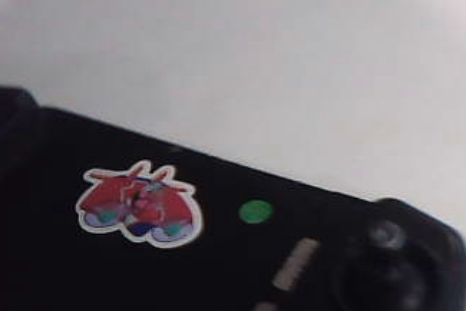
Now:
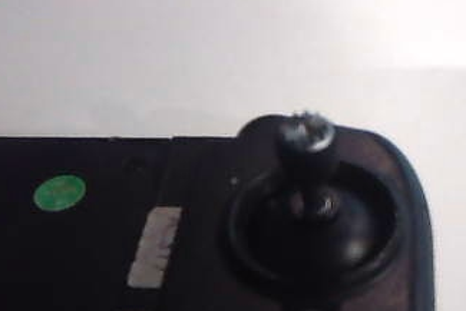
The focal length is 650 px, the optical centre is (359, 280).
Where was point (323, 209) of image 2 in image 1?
moved
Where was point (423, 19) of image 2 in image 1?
out of view
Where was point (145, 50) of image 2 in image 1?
[447, 107]
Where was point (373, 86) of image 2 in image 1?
out of view
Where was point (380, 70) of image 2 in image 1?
out of view
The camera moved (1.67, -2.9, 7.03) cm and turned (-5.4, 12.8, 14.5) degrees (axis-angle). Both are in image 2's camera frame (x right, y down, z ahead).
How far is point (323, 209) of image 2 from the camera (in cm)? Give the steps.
In image 1: it moved, so can't triangulate
Estimated depth: about 10.5 cm
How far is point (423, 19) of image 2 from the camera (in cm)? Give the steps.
In image 1: out of view, so can't triangulate
Estimated depth: about 19.0 cm
